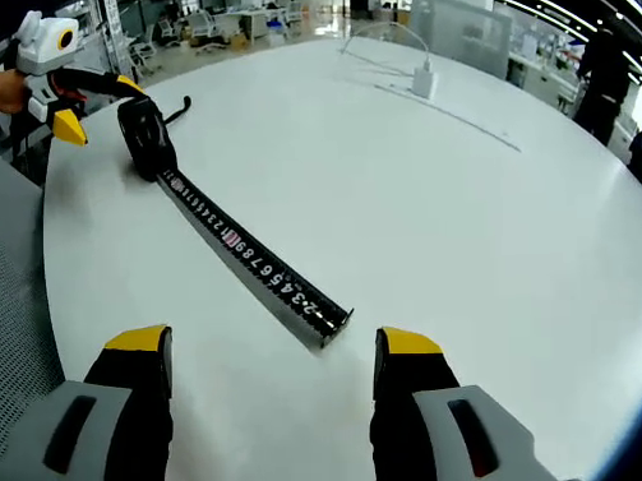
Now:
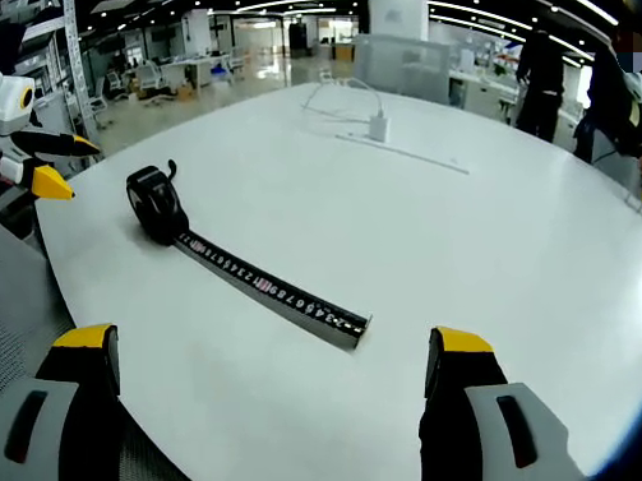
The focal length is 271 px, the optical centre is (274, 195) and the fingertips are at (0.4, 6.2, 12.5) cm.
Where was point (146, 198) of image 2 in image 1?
[131, 128]
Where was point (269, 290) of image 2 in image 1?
[236, 246]
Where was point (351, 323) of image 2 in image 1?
[325, 314]
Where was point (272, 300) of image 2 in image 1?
[234, 259]
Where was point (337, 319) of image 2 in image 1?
[308, 302]
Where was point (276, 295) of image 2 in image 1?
[241, 253]
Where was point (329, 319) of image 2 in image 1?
[298, 300]
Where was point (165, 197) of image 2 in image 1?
[146, 126]
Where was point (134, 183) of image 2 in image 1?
[123, 112]
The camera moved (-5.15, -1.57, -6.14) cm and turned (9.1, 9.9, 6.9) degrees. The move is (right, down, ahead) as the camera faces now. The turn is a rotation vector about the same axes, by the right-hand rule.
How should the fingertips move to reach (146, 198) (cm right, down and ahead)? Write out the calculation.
In image 1: (131, 128)
Lens distortion: too large to triangulate
Depth by eye: about 29.8 cm
Right of the camera: about -15.3 cm
Down from the camera: about 0.4 cm
Offset = (right, down, depth) - fingertips = (-15.3, 0.4, 29.8) - (0.4, 6.2, 12.5) = (-15.7, -5.8, 17.3) cm
If I closed now, would that point be between the fingertips? no
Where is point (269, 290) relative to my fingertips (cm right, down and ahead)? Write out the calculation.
In image 1: (236, 246)
Lens distortion: small
Without the rotation = (236, 246) rotated by (-9.1, -9.9, -6.9) degrees = (193, 303)
Shift in x = 193 - 269 = -76 px
Pixels from centre = 193 - 274 = -81 px
Depth = (focal length * move right - pixels from centre * move ahead) / shift = (271 * (-5.15) - (-81) * (-6.14)) / (-76) = (-1395.65 - 497.34) / (-76) = -1892.99 / (-76) = 24.9 cm
Right of the camera: about -0.4 cm
Down from the camera: about 9.1 cm
Offset = (right, down, depth) - fingertips = (-0.4, 9.1, 24.9) - (0.4, 6.2, 12.5) = (-0.8, 2.9, 12.4) cm
If I closed now, would that point be between the fingertips? no
